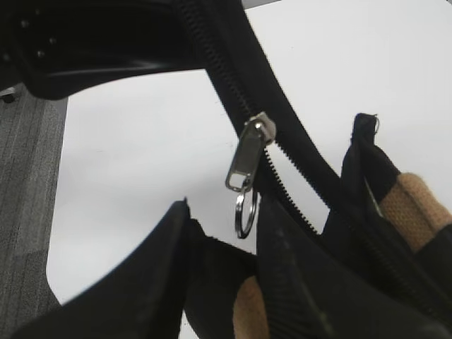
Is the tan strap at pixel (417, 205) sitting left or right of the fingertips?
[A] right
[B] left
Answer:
[A] right
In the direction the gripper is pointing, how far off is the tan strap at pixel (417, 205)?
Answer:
1.6 cm
